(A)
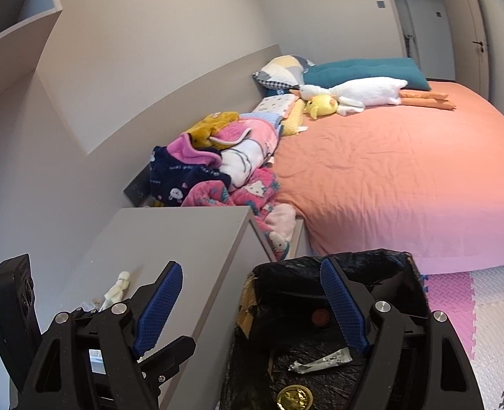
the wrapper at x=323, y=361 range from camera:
37.7 cm.
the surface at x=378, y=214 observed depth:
66.5 cm.
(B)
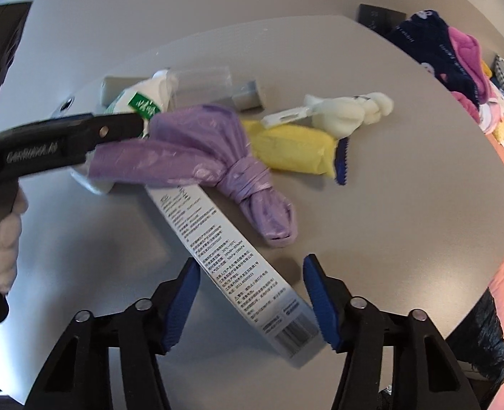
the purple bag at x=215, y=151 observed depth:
13.1 cm.
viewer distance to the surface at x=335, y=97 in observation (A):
122.8 cm.
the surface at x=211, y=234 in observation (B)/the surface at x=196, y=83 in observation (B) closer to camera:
The surface at x=211, y=234 in observation (B).
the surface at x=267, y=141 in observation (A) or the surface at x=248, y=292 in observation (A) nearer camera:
The surface at x=248, y=292 in observation (A).
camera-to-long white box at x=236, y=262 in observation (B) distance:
10.5 cm.
